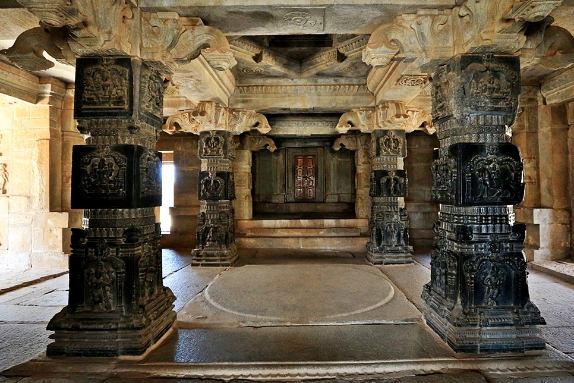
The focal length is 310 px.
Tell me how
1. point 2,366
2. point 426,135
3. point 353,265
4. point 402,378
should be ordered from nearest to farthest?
point 402,378 → point 2,366 → point 353,265 → point 426,135

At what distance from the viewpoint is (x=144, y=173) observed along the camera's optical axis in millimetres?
2780

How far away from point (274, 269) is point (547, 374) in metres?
3.78

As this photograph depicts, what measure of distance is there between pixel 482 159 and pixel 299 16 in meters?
2.00

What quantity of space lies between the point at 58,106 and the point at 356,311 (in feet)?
20.1

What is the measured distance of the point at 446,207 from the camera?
105 inches

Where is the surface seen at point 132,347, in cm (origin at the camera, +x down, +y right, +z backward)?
(120, -118, -254)

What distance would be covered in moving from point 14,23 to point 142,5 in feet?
3.70

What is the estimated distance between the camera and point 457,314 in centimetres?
241

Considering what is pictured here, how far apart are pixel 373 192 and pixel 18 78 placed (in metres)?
6.15

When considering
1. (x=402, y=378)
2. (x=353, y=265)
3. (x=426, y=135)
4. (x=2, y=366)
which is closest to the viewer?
(x=402, y=378)

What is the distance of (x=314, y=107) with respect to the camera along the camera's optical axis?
5682 millimetres

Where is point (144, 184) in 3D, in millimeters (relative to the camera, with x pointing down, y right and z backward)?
(-66, -1197, -2759)

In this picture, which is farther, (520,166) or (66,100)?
(66,100)

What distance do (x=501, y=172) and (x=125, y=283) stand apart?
317 cm

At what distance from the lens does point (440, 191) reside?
2.71 m

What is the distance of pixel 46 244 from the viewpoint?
5.78m

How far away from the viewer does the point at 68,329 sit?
102 inches

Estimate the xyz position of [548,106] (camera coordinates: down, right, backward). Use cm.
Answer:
(-151, 462, -512)

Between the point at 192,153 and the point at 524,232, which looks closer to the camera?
the point at 524,232

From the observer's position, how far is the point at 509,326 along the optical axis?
2.34m

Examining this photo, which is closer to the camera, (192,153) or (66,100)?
(66,100)

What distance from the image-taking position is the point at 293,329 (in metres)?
2.92
